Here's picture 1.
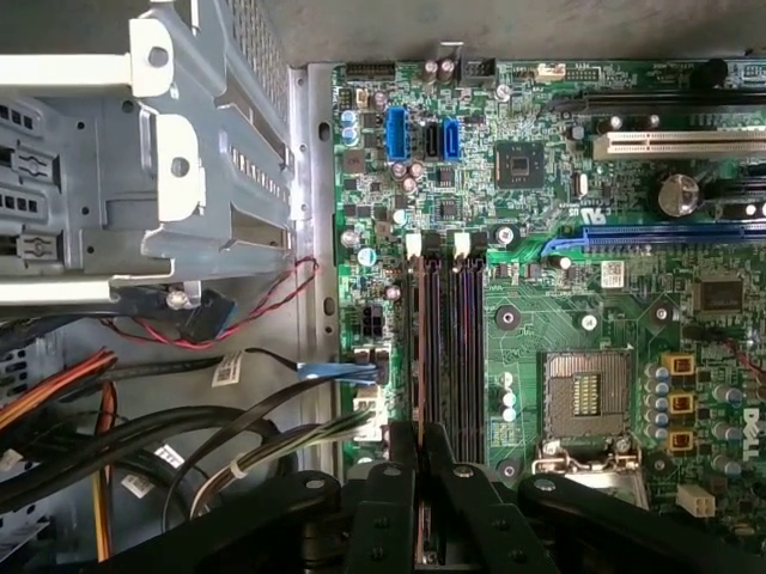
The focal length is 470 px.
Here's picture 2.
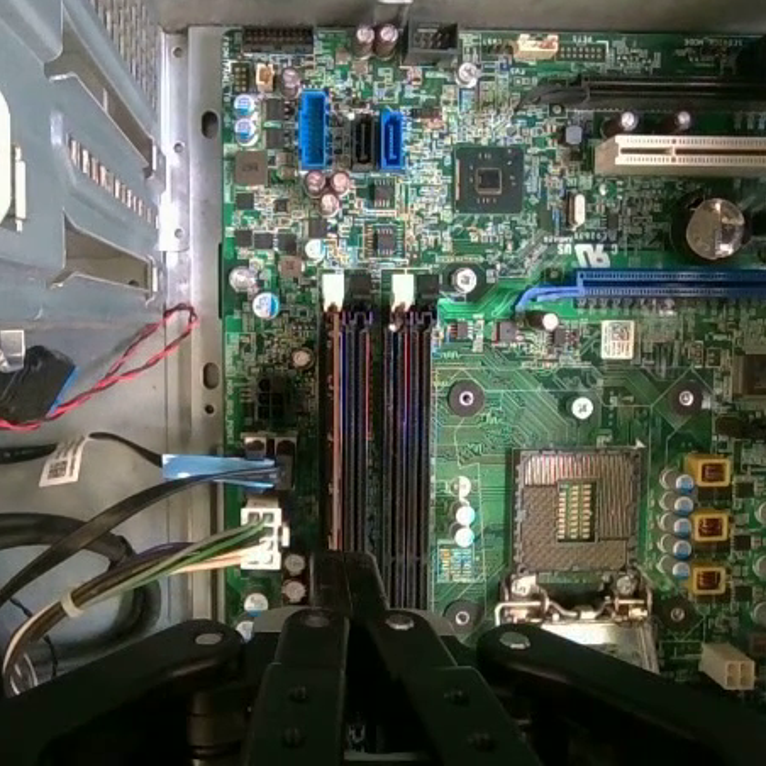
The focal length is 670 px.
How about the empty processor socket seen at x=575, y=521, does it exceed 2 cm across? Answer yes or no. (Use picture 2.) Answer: yes
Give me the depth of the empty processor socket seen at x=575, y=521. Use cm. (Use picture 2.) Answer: 22.6
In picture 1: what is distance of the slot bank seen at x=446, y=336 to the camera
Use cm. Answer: 22.0
